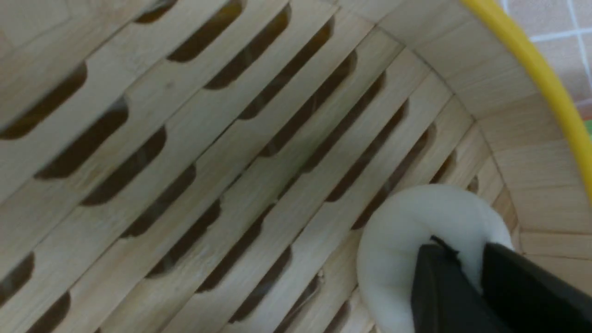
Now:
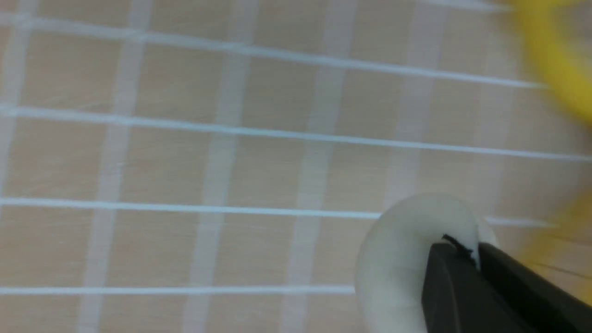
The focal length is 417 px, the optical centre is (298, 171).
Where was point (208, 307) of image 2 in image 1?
out of view
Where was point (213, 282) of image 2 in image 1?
out of view
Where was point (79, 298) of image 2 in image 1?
out of view
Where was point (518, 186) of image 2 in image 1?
out of view
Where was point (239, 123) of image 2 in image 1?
out of view
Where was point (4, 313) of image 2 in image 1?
out of view
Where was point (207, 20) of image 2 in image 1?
out of view
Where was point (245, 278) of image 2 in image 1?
out of view
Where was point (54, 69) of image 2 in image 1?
out of view
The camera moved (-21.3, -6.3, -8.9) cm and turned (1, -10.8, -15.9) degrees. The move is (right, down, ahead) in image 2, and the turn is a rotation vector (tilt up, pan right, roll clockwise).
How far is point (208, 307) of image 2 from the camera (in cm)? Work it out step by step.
In image 1: out of view, so can't triangulate
Depth ≈ 20.9 cm
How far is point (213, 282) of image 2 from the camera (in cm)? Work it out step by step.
In image 1: out of view, so can't triangulate
Depth ≈ 20.9 cm
